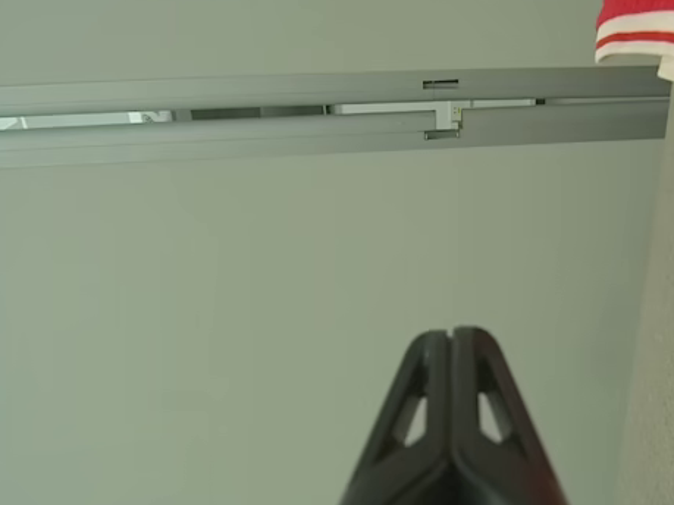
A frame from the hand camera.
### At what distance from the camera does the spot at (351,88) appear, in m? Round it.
0.64 meters

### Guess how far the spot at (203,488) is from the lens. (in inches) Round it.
33 inches

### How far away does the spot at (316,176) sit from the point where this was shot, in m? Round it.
0.68 meters

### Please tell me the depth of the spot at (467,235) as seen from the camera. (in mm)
695 millimeters

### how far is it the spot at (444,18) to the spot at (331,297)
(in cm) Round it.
29 centimeters

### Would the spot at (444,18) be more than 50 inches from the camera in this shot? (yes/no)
No

